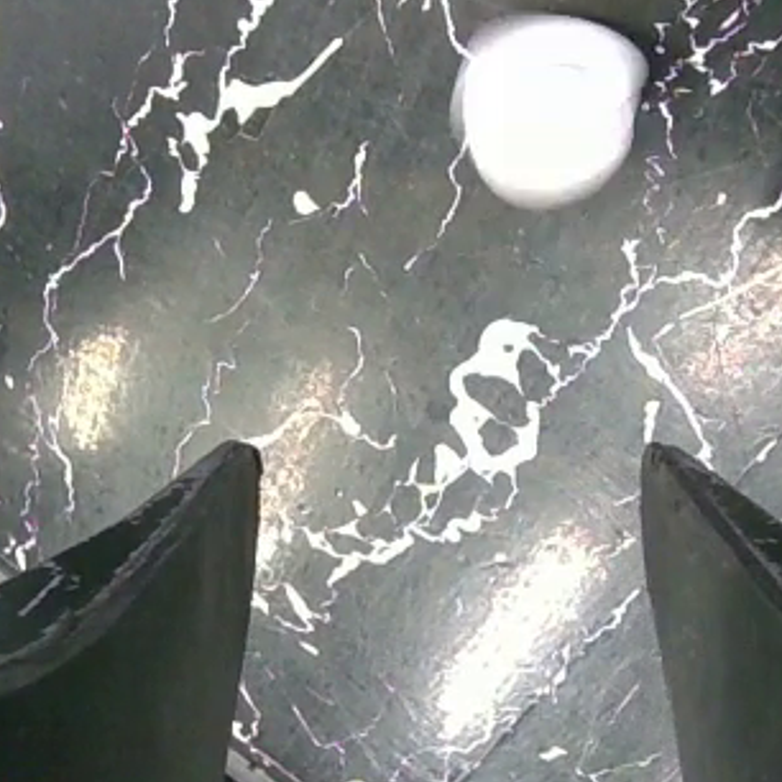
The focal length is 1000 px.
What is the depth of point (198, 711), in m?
0.111
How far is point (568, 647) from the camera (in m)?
0.256
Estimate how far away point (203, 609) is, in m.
0.113
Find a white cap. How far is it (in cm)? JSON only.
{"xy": [545, 100], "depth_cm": 18.8}
